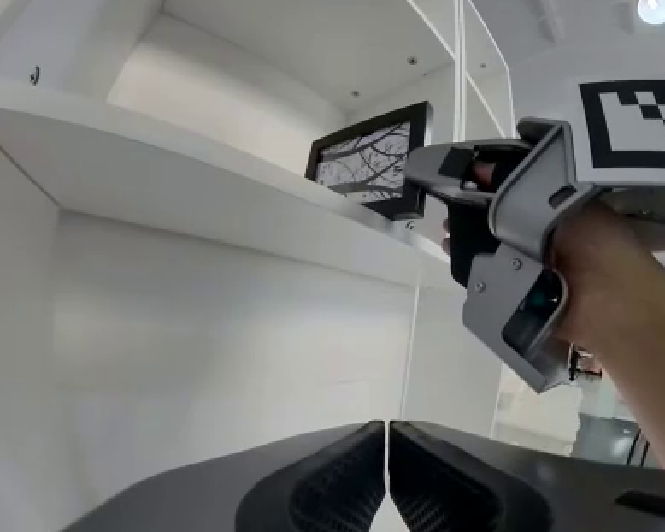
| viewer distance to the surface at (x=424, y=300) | 616mm |
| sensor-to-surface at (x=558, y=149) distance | 79mm |
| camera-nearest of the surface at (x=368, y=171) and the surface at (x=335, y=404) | The surface at (x=368, y=171) |
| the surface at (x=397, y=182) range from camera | 214mm |
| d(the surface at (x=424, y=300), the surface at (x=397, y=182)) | 467mm |
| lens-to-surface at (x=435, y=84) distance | 340mm |
